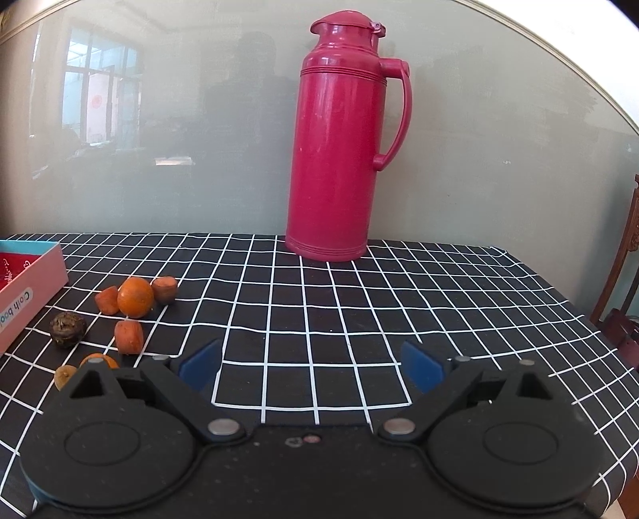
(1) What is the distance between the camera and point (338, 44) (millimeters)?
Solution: Roughly 311 mm.
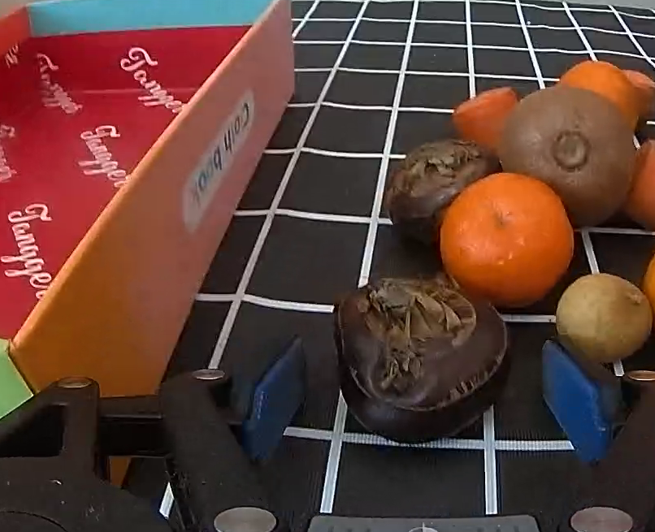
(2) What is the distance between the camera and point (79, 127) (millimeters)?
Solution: Roughly 284 mm.
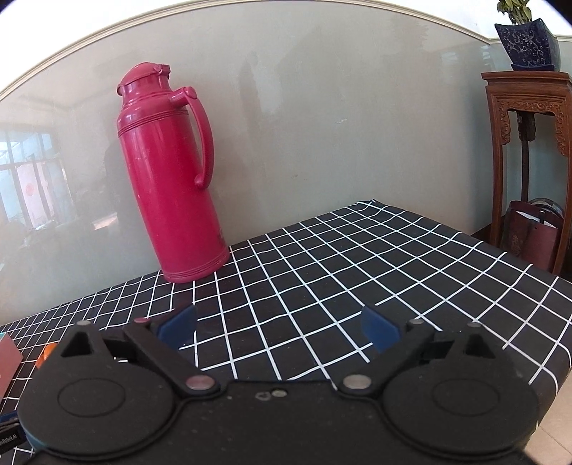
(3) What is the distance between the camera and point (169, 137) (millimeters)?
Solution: Roughly 348 mm.
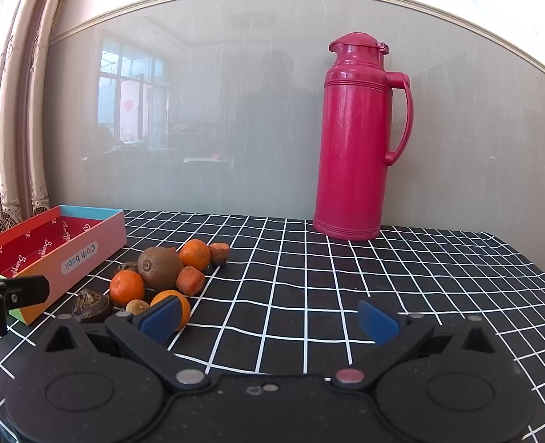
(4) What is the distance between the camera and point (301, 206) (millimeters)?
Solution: Roughly 565 mm.
